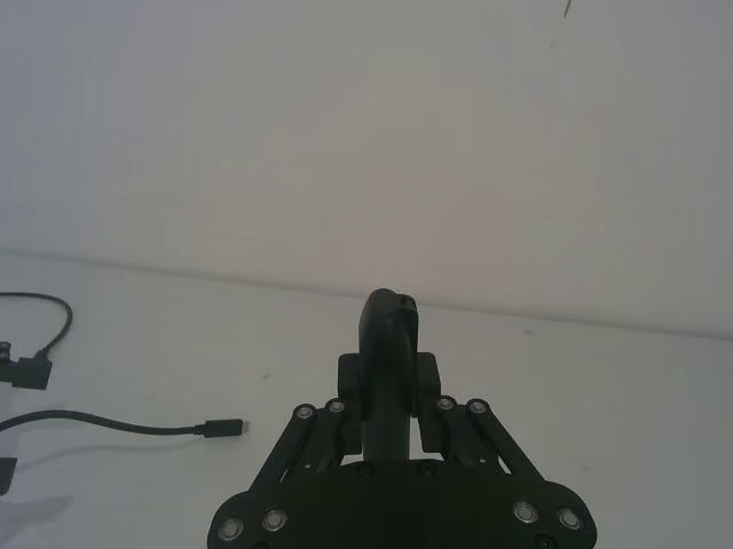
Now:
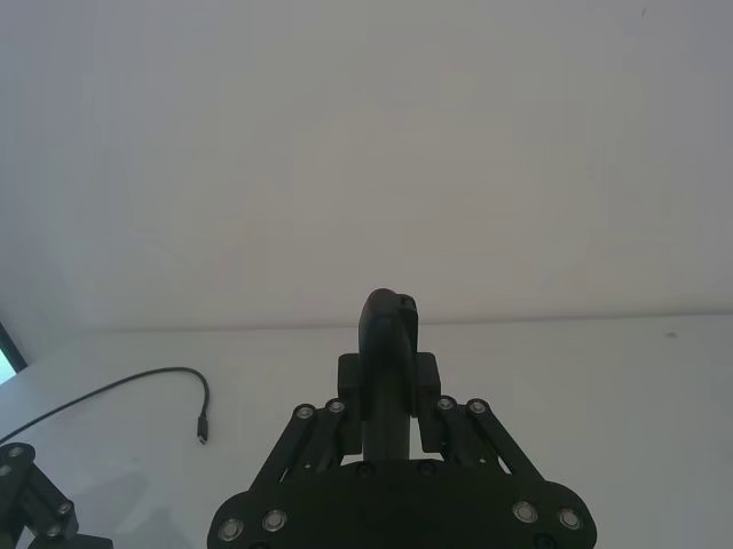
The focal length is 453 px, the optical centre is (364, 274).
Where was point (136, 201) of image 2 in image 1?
[62, 116]
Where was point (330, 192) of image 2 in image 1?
[265, 151]
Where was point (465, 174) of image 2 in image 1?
[394, 161]
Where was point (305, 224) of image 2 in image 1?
[234, 177]
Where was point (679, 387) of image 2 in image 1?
[537, 384]
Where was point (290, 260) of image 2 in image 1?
[213, 210]
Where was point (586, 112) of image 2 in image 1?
[507, 128]
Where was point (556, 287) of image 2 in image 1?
[456, 284]
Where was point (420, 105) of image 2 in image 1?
[364, 86]
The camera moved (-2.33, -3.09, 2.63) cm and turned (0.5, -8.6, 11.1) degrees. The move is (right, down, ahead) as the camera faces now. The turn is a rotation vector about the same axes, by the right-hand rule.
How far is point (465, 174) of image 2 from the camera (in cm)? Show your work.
Same point in image 1: (394, 161)
Lens distortion: small
Corrected for the turn = (394, 161) rotated by (-0.5, 8.6, -11.1) degrees = (440, 153)
Shift in x = 440 - 465 = -25 px
Pixels from centre = 440 - 364 = 76 px
Depth = (focal length * move right - pixels from centre * move ahead) / shift = (453 * (-2.33) - 76 * 2.63) / (-25) = (-1055.49 - 199.88) / (-25) = -1255.37 / (-25) = 50.2 cm
